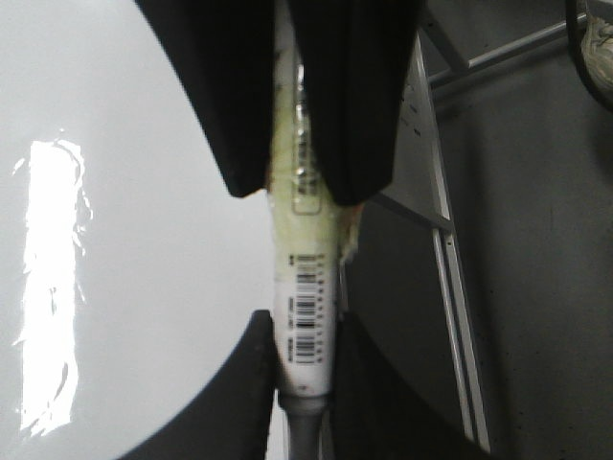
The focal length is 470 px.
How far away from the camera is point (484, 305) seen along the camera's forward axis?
101.8 cm

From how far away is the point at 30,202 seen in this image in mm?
278

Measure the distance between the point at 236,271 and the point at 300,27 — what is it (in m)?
0.21

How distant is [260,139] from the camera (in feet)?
0.32

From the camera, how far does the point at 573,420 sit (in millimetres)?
883

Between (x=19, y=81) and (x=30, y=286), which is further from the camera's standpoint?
(x=19, y=81)

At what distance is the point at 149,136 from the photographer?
0.30 metres

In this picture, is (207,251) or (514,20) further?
(514,20)

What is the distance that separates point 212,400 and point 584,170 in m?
1.09

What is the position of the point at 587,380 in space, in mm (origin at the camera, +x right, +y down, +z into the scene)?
(522, 316, 887)

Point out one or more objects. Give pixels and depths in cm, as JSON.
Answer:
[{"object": "white marker", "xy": [306, 317], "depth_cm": 9.5}]

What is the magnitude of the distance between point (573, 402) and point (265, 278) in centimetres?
86.8

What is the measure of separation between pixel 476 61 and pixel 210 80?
1180 mm

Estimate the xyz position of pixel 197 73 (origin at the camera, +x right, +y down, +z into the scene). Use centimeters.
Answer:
(-2.0, -2.6, 8.9)

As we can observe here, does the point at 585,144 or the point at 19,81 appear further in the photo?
the point at 585,144

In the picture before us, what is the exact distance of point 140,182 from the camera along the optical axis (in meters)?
0.29

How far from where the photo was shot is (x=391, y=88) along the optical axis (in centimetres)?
9.5

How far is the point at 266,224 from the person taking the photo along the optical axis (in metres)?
0.28
